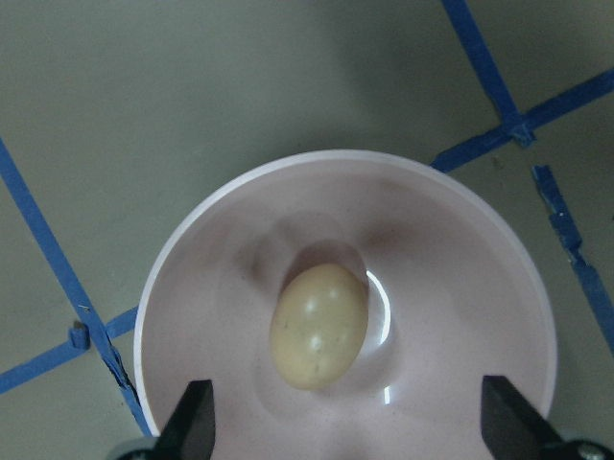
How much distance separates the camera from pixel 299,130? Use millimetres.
~218 mm
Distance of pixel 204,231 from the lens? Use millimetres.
~165 mm
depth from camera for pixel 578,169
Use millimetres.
~213 mm
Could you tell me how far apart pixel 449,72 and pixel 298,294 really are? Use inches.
~5.0 in
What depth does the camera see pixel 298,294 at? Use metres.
~0.192 m
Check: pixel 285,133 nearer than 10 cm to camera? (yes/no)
no
